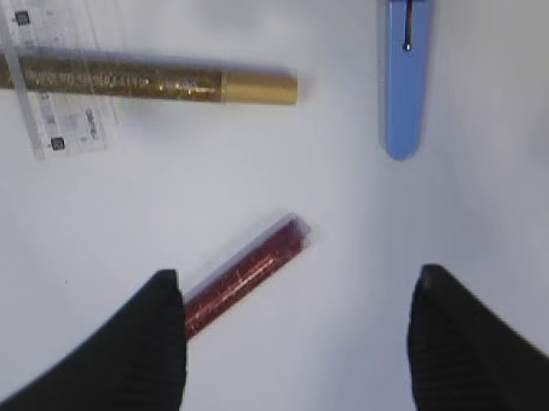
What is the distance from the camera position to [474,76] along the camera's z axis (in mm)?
260

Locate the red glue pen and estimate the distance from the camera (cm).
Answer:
[243,279], 27.6 cm

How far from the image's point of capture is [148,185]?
0.893ft

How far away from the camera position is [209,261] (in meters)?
0.285

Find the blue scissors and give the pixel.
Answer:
(404, 12)

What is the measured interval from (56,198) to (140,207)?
0.122 feet

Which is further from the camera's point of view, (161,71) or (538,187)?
(538,187)

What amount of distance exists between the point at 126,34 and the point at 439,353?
20.1cm

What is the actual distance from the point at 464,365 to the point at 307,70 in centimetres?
18.9

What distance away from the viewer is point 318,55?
25.6 cm

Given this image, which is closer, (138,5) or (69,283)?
(138,5)

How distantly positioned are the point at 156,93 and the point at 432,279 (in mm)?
171

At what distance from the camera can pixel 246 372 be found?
0.996 ft

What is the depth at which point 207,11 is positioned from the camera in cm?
24.9

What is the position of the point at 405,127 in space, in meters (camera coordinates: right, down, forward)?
(0.059, -0.035, 0.262)

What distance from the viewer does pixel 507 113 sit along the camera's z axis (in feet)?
0.871

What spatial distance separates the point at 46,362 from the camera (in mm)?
299

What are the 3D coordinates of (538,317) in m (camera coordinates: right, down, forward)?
(0.132, 0.056, 0.298)
